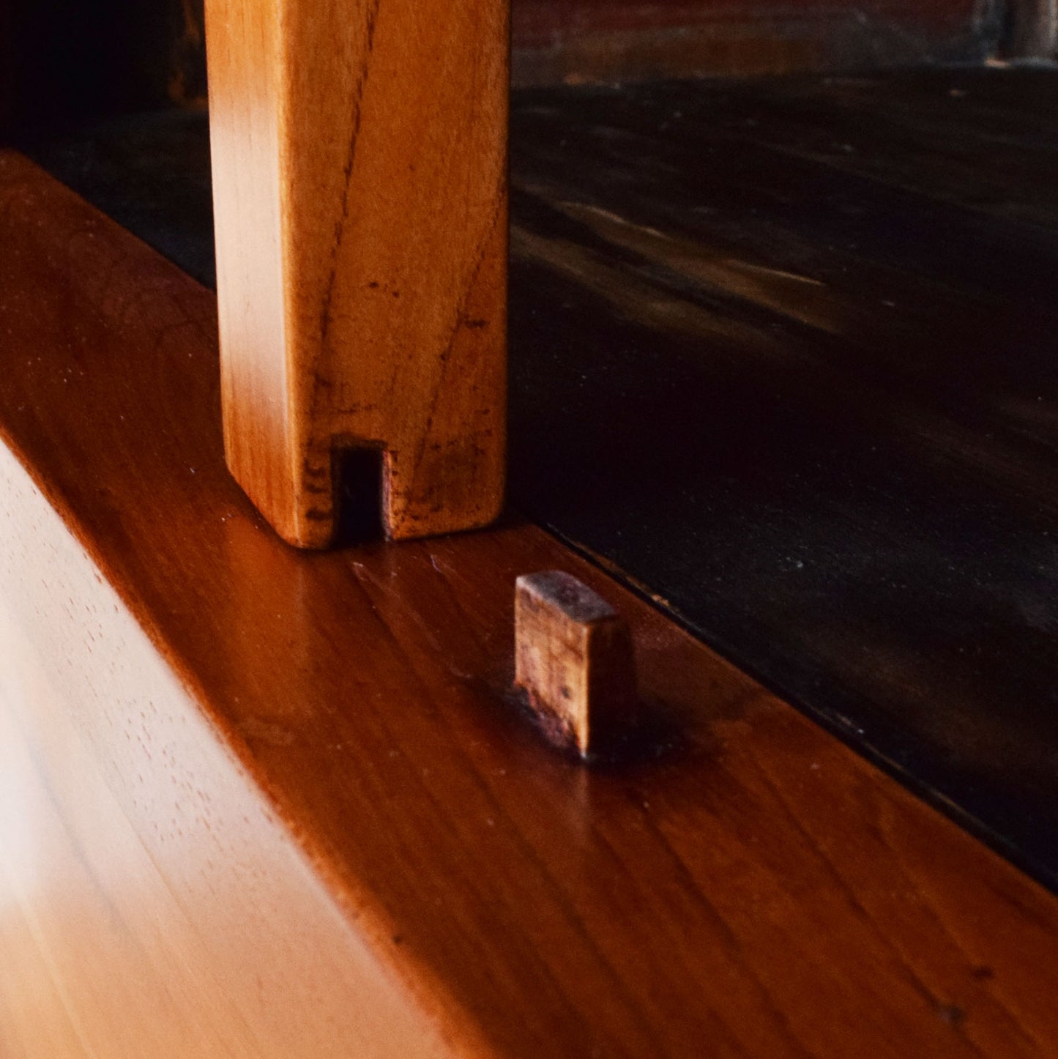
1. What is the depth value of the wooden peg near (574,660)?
32.2 cm
